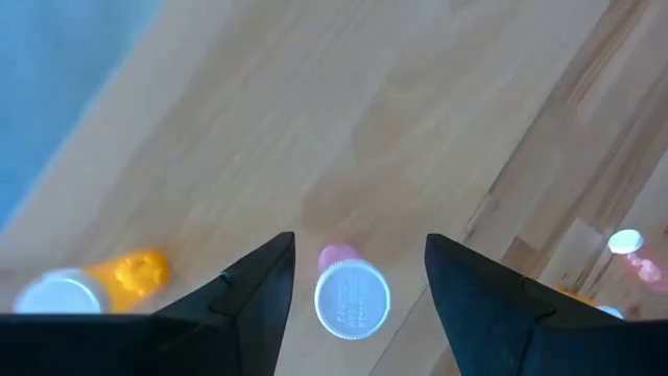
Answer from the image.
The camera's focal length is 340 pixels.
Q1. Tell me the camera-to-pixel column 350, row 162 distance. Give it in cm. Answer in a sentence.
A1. The camera is separated from pixel column 350, row 162 by 17.8 cm.

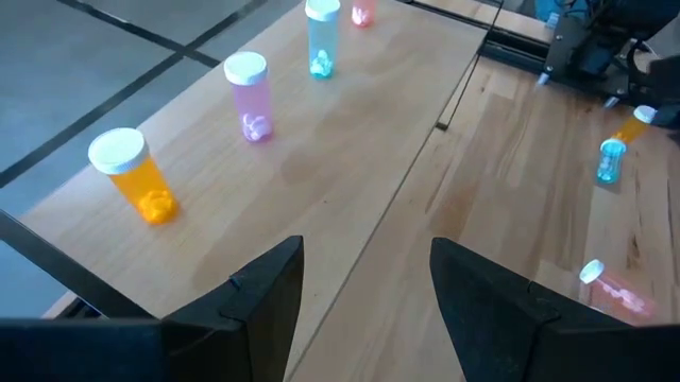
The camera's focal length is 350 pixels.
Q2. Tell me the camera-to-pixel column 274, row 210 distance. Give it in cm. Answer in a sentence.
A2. The camera is separated from pixel column 274, row 210 by 22.7 cm.

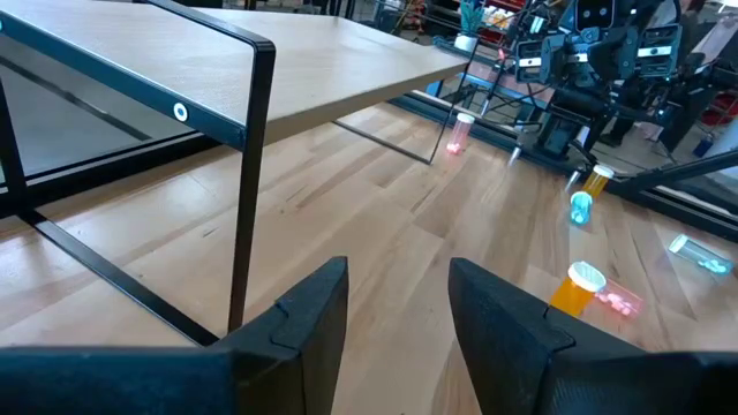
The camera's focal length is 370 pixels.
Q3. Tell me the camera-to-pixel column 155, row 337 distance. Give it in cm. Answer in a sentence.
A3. The camera is separated from pixel column 155, row 337 by 22.6 cm.

